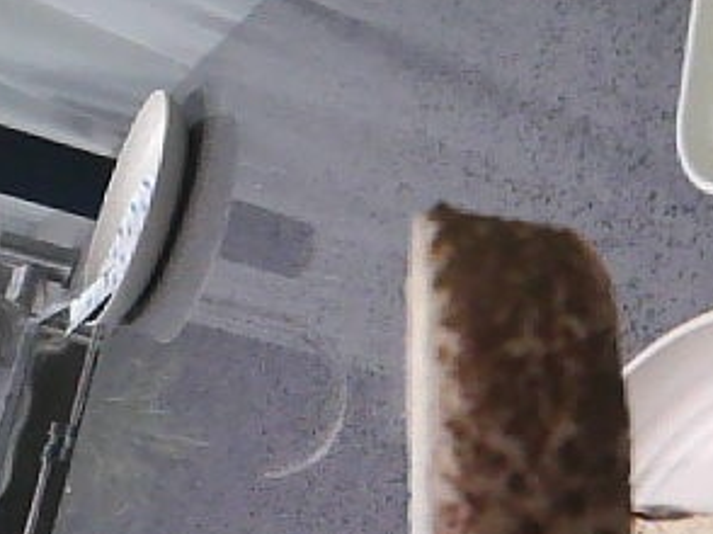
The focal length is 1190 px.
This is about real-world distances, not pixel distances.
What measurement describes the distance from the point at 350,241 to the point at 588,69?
0.207 m

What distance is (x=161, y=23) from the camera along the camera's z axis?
107.0cm

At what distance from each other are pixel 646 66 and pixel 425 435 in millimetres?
338

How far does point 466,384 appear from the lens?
0.313 ft

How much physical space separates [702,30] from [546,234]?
11.01 inches

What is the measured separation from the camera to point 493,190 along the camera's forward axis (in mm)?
488

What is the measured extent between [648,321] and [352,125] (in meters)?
0.348

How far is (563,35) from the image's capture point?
478mm

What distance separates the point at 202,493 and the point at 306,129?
0.230 m

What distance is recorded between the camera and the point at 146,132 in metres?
1.098

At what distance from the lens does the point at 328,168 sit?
696mm

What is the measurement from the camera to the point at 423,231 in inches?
4.34

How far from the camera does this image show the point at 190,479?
75.7 centimetres

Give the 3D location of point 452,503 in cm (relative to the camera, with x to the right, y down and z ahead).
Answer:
(0.7, 1.8, 9.2)

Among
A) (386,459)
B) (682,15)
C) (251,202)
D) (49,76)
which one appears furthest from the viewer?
(49,76)

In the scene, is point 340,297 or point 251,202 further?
point 251,202

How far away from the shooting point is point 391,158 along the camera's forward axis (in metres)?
0.609

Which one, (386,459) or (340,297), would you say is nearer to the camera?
(386,459)

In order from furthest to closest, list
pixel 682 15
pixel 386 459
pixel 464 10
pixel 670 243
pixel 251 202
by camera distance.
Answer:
pixel 251 202, pixel 464 10, pixel 386 459, pixel 682 15, pixel 670 243

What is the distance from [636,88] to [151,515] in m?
0.519

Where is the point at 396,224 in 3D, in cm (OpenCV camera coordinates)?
(1.9, -2.0, 57.2)

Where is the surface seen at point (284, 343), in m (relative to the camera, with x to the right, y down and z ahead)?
(-0.039, 0.042, 0.666)
